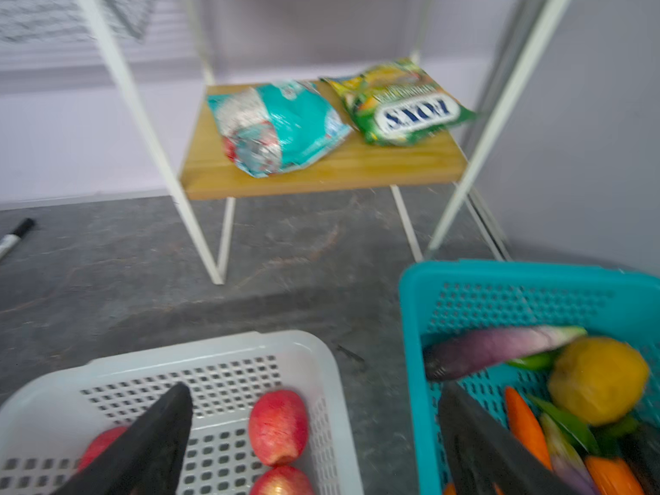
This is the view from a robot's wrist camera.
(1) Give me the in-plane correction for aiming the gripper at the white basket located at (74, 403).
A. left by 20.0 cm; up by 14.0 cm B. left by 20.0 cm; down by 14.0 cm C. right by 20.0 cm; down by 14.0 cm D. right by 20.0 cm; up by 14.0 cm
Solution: B. left by 20.0 cm; down by 14.0 cm
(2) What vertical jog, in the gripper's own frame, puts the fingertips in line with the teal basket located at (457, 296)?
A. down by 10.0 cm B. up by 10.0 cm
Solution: A. down by 10.0 cm
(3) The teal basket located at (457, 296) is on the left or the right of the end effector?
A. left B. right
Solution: B. right
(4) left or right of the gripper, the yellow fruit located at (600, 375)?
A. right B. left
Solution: A. right
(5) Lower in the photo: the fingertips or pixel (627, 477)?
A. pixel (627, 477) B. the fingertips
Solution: A. pixel (627, 477)
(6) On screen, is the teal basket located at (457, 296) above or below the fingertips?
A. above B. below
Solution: A. above
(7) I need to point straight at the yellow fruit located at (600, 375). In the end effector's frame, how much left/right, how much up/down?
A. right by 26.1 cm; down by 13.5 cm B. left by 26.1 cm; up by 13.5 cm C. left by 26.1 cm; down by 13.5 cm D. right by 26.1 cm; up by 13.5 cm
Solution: A. right by 26.1 cm; down by 13.5 cm
